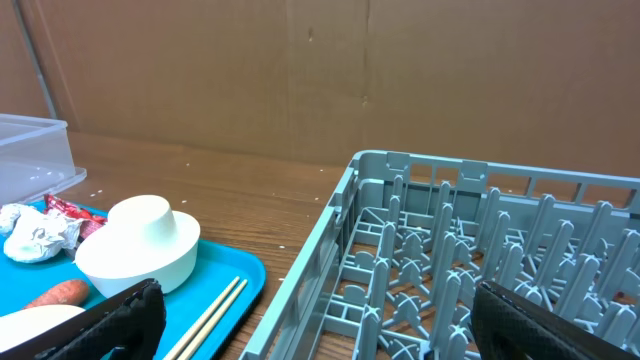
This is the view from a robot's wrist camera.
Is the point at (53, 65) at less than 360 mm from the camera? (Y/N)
N
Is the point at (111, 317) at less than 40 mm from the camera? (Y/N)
N
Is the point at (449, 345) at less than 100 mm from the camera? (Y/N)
N
